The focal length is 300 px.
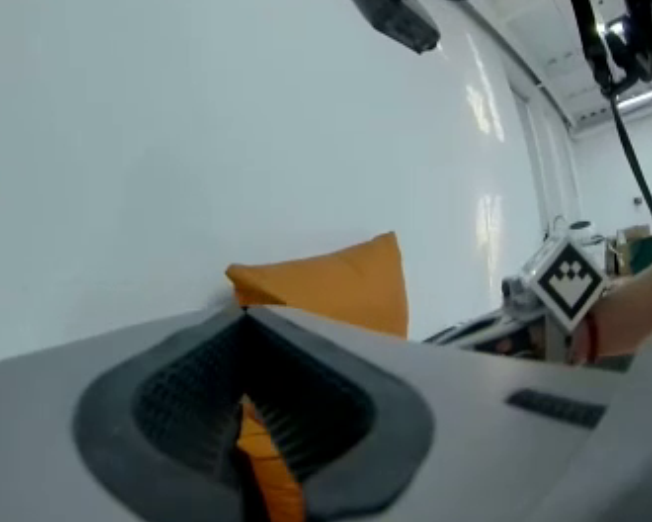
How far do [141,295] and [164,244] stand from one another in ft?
0.378

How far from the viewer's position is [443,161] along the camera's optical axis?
125.7 cm

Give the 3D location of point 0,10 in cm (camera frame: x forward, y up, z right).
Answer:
(22.8, 48.3, -66.5)

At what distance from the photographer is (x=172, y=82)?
1.718ft

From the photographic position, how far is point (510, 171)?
1855 mm

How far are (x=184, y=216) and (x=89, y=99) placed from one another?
0.326 m

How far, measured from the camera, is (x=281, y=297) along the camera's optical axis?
0.548 meters

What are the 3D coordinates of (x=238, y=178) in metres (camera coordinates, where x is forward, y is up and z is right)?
(0.652, 0.185, -0.200)

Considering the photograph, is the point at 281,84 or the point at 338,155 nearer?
the point at 281,84

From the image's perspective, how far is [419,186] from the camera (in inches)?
44.26

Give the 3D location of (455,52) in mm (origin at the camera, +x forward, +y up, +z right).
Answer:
(1494, 1145, 845)

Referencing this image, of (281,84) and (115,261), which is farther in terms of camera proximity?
(281,84)

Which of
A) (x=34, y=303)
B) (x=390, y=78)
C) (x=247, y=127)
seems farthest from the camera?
(x=390, y=78)

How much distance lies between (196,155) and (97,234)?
27.2 centimetres

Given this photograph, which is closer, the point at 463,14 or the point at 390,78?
the point at 390,78

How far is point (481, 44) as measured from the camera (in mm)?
1849

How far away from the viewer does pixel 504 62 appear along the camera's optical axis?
2345 mm

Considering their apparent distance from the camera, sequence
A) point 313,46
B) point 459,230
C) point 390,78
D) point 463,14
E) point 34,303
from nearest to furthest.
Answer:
point 34,303, point 313,46, point 390,78, point 459,230, point 463,14

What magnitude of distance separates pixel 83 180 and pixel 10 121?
0.650 ft

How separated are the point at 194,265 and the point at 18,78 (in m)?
0.554

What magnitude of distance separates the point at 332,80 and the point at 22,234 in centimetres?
93.2

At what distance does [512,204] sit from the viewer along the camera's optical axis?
1827 mm

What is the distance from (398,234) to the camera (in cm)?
103.2
